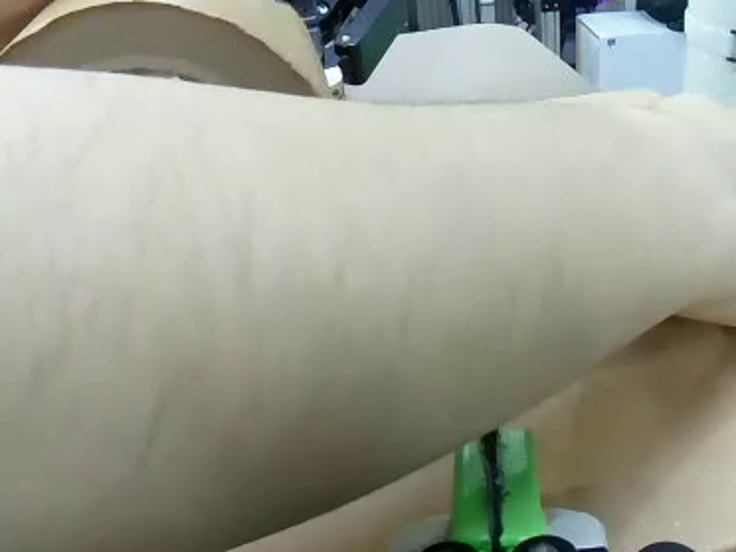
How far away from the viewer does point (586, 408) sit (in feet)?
0.614

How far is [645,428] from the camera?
0.584 feet

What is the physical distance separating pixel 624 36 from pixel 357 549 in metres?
2.001

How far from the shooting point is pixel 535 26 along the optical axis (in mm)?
2160

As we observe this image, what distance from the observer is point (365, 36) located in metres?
0.331

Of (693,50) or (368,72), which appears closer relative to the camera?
(368,72)

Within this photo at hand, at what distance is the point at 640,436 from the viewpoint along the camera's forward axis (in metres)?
0.176

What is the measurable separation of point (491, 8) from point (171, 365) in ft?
8.464

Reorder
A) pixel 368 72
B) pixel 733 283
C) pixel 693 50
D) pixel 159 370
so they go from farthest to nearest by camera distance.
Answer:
pixel 693 50, pixel 368 72, pixel 733 283, pixel 159 370

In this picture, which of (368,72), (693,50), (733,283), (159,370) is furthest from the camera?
(693,50)

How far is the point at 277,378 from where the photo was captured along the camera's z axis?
0.309 feet

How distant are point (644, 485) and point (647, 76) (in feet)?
6.566

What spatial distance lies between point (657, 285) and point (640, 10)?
2.276 metres

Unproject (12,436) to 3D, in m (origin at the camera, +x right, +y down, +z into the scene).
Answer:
(-0.043, 0.019, 0.078)

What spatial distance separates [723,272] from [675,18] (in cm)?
220.1

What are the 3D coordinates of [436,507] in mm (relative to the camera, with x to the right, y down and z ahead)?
(16, 56, 168)

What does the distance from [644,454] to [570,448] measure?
1.9cm

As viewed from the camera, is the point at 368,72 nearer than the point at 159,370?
No

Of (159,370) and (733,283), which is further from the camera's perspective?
(733,283)

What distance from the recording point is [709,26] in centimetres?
61.9

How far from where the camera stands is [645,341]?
204 mm

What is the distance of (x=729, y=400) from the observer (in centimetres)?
17.8

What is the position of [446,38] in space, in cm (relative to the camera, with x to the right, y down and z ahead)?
(8.4, -26.3, 76.0)
